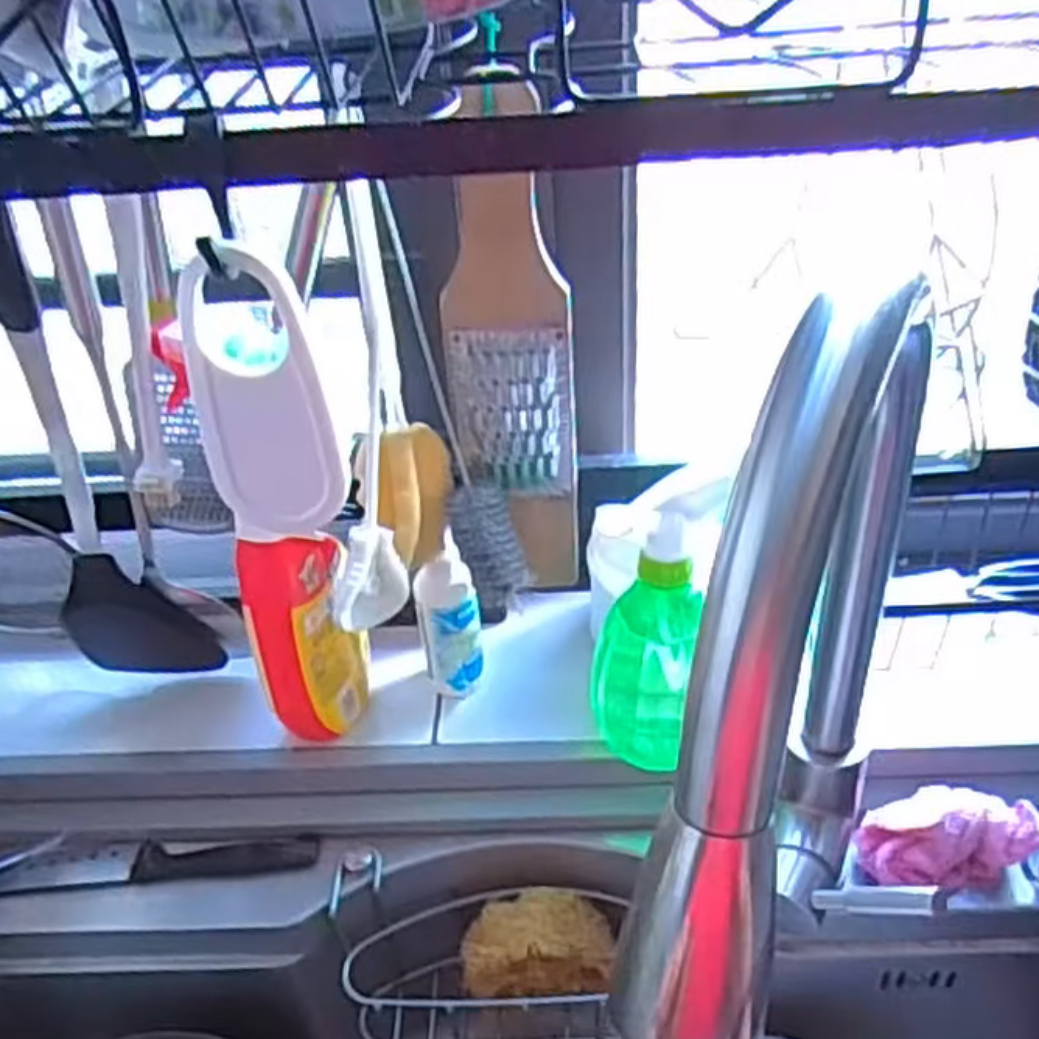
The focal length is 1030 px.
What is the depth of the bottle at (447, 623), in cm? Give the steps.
Opposite edges: (444, 532), (478, 682)
Actual span ≈ 10.1 cm
Span in pixels = √((478 − 444)² + (682 − 532)²) = 154 px
Distance = focal length × actual span / span in pixels = 1030 × 10.1 / 154 = 67.6 cm
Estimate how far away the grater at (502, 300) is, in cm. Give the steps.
Opposite edges: (518, 78), (534, 589)
Actual span ≈ 28.1 cm
Span in pixels = √((534 − 518)² + (589 − 78)²) = 511 px
Distance = focal length × actual span / span in pixels = 1030 × 28.1 / 511 = 56.6 cm
